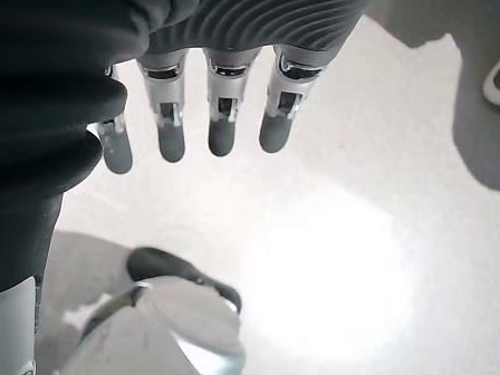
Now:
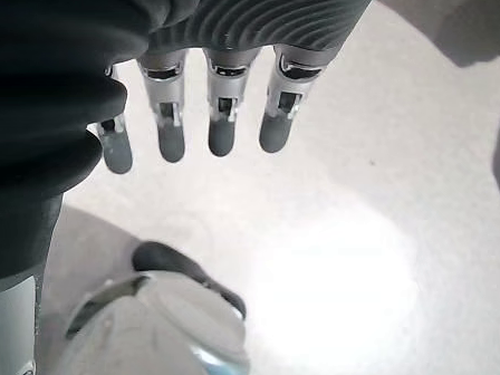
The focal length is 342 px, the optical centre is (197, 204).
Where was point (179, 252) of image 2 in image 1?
[172, 254]
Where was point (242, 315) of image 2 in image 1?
[237, 307]
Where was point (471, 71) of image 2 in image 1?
[423, 51]
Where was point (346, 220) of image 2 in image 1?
[325, 203]
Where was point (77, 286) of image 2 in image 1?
[77, 298]
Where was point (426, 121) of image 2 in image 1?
[387, 101]
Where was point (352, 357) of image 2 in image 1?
[346, 332]
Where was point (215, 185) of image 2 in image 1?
[198, 185]
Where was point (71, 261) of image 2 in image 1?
[68, 275]
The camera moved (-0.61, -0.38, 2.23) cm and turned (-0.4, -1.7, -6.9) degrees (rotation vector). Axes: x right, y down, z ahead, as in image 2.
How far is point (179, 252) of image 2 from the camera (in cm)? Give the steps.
Match in image 1: (172, 254)
Lens distortion: small
With the camera's turn undone = (172, 254) rotated by (0.4, 1.7, 6.9) degrees = (177, 249)
Shift in y = 249 − 252 = -3 px, too small to triangulate
Depth by eye ≈ 51.5 cm
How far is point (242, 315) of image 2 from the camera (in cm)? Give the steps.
Match in image 1: (237, 307)
Lens distortion: small
With the camera's turn undone = (237, 307) rotated by (0.4, 1.7, 6.9) degrees = (235, 309)
Shift in x = 235 − 242 = -7 px, too small to triangulate
Depth by eye ≈ 50.5 cm
